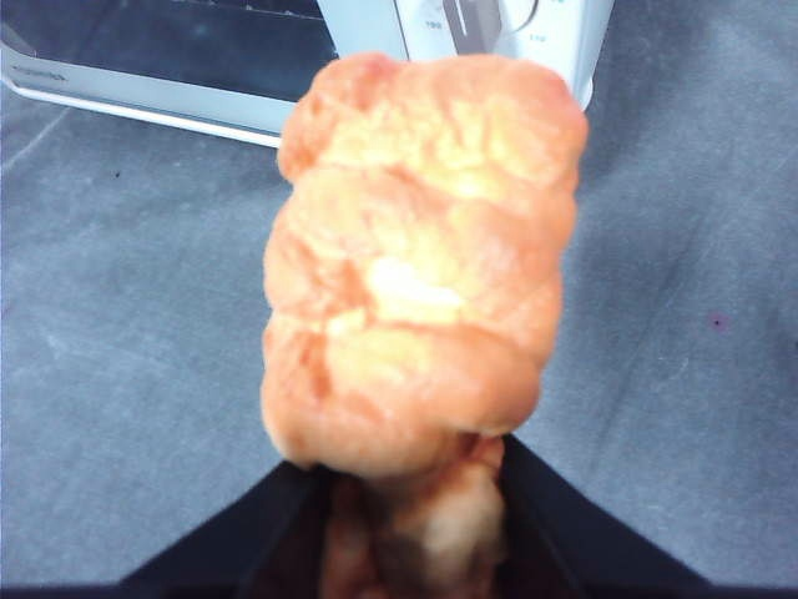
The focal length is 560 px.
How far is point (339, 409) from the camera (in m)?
0.079
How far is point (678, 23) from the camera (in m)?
0.353
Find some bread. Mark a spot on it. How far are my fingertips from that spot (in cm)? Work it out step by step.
Where the fingertips would meet: pixel (413, 433), depth: about 12.3 cm
Bread: pixel (418, 262), depth: about 8.3 cm
Forward = object depth - fingertip depth = 8.3 - 12.3 = -4.0 cm
Right of the fingertips: about 0.0 cm
Down from the fingertips: about -3.5 cm
Straight-line distance = sqrt(forward^2 + right^2 + down^2) = sqrt((-4.0)^2 + 0.0^2 + (-3.5)^2) = 5.3 cm
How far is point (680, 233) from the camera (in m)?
0.304
